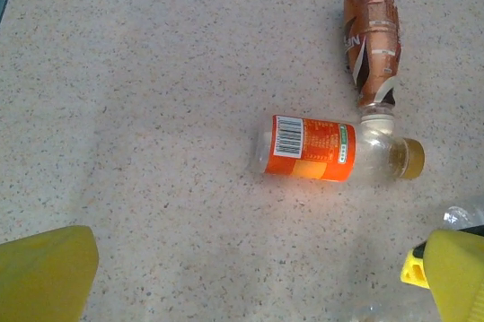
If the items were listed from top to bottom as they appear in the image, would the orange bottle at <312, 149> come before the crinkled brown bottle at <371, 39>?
No

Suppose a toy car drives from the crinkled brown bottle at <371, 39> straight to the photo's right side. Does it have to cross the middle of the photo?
No

